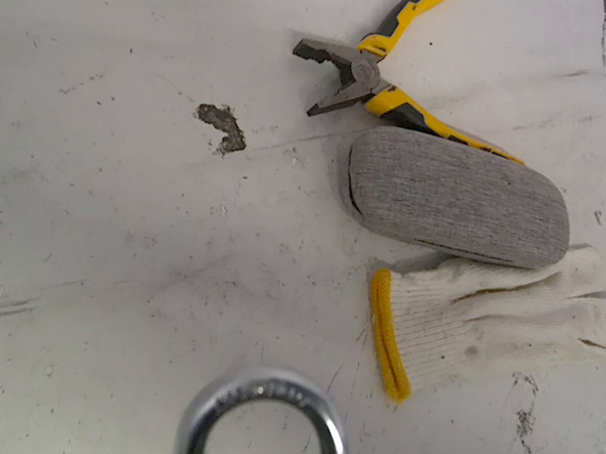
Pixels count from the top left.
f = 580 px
**Would rotating the camera to the left push the white knit glove further from the centre of view?**
yes

**For the quickest grab of the white knit glove, should the gripper parked at the right or left edge of the picture be used?**
right

